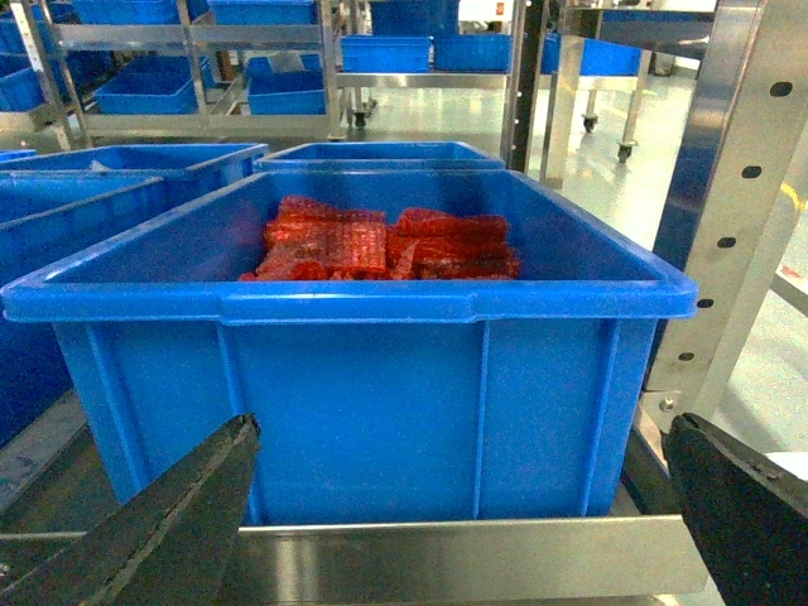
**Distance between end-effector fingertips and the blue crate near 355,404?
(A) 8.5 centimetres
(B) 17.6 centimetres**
B

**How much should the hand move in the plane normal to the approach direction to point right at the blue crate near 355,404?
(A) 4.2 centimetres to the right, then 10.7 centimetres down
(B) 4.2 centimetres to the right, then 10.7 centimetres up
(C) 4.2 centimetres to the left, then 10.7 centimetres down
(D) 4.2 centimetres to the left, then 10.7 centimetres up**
C

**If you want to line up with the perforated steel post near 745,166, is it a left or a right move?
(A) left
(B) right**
B

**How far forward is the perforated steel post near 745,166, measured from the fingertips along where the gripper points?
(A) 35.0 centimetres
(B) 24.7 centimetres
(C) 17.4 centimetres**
B

